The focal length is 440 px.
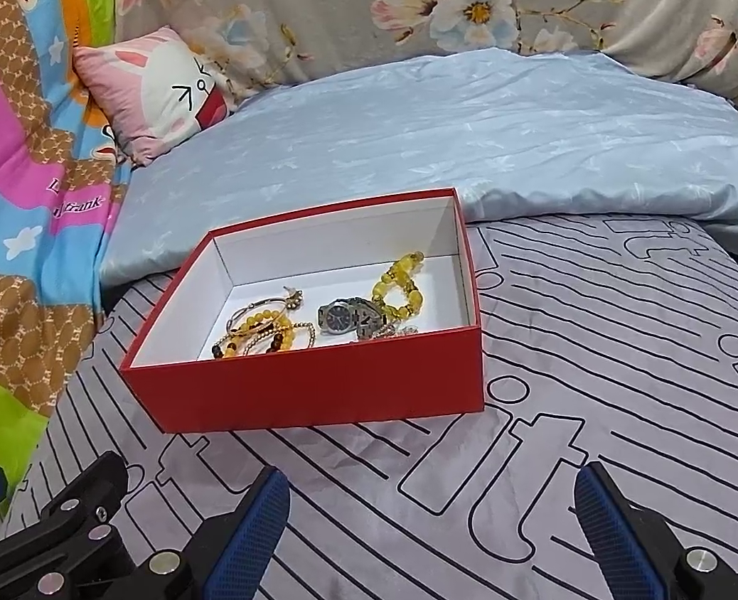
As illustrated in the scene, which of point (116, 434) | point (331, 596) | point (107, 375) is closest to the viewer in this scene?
point (331, 596)

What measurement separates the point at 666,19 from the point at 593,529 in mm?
1236

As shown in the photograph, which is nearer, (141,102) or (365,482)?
(365,482)

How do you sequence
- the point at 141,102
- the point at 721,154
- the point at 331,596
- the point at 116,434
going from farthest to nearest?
the point at 141,102 → the point at 721,154 → the point at 116,434 → the point at 331,596

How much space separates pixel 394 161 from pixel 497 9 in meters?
0.752

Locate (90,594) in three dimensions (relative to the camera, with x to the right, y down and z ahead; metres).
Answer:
(-0.063, 0.058, 0.064)

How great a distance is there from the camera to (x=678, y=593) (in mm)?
52

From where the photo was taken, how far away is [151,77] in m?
0.820

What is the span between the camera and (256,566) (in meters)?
0.088

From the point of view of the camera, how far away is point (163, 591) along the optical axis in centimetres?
6.3

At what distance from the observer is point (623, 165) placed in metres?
0.433

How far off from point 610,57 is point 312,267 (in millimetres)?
1049

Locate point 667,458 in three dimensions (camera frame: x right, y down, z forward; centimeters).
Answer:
(16.3, 8.4, 19.0)

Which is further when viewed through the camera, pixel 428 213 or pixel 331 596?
pixel 428 213

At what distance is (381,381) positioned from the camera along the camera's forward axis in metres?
0.237

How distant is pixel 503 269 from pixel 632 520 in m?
0.297

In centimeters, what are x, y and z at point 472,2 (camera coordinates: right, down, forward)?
(22.3, -76.1, 90.5)

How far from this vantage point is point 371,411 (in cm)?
25.4

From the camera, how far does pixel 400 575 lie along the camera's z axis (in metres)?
0.182

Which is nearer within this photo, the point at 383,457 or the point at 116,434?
the point at 383,457

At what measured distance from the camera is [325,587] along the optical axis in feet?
0.606

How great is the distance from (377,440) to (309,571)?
87mm

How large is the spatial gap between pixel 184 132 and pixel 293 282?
0.726 meters
